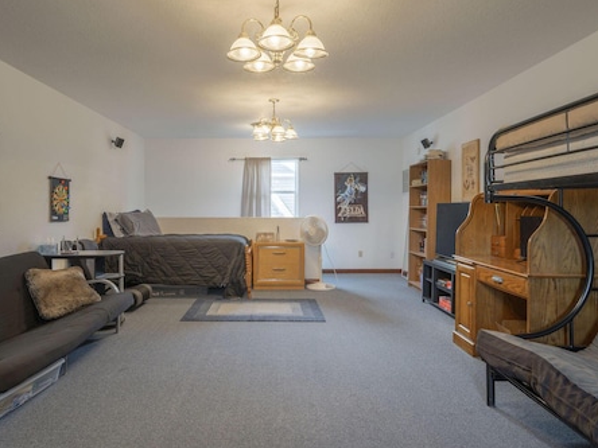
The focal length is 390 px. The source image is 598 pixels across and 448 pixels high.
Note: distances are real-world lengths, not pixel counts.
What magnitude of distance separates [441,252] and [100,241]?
4.33 metres

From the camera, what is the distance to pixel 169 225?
6.61m

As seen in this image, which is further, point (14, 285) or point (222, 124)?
point (222, 124)

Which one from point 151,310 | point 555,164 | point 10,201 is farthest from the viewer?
point 151,310

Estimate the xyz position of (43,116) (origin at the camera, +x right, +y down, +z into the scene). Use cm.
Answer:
(-263, -111, 375)

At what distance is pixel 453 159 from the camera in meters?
5.20

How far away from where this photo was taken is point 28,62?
3146 millimetres

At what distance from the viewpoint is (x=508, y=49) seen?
3.08 meters

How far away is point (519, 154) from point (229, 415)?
2.49m

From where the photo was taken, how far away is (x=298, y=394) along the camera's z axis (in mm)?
2470

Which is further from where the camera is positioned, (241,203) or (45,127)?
(241,203)

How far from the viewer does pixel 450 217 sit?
4.68 m

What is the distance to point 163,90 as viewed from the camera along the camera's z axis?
13.1 ft

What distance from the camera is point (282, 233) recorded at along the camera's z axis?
5.94 m

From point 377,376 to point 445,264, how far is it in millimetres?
2131

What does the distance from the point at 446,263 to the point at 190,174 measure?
4.62 meters

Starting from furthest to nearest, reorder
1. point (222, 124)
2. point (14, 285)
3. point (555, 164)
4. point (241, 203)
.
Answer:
point (241, 203) → point (222, 124) → point (14, 285) → point (555, 164)

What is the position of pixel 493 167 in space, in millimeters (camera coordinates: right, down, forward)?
(1370, -407, 2837)

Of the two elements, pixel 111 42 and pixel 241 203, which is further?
pixel 241 203

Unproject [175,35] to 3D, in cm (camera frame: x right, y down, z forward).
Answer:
(-90, -137, 269)

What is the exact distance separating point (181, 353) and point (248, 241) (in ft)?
9.25

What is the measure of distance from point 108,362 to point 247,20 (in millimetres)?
2620

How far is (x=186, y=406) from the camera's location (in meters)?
2.28
